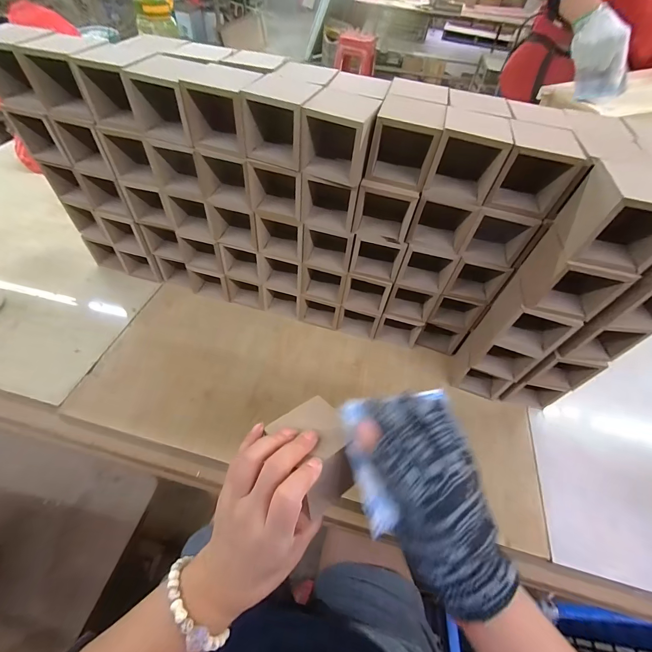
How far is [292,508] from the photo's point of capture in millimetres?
215

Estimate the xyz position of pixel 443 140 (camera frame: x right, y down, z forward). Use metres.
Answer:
(0.106, -0.168, 0.292)

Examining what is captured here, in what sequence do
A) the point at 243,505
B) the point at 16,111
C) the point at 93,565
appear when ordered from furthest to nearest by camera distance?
the point at 93,565, the point at 16,111, the point at 243,505

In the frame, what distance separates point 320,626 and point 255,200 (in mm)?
506

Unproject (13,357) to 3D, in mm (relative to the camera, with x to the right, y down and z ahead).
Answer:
(-427, 43, 441)

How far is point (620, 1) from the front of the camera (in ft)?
2.503

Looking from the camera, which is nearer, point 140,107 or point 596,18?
point 140,107

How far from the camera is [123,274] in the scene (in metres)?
0.556

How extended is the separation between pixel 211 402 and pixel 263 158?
0.997ft

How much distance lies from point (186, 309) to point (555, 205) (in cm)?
49.4

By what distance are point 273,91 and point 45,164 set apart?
331mm

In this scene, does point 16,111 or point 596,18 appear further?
point 596,18

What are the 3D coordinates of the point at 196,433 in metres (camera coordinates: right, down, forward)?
(-0.161, 0.134, 0.404)

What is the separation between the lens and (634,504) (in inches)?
15.70

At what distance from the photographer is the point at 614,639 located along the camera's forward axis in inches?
27.22

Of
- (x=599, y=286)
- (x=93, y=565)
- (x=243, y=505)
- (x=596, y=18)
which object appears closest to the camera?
(x=243, y=505)

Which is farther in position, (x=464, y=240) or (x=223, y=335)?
(x=223, y=335)

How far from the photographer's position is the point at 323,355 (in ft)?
1.611

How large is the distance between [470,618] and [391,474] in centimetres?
11.0

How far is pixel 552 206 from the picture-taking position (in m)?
0.313

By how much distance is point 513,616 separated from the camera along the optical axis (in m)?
0.231

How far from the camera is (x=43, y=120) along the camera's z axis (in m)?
0.370

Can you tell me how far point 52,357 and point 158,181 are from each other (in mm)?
283
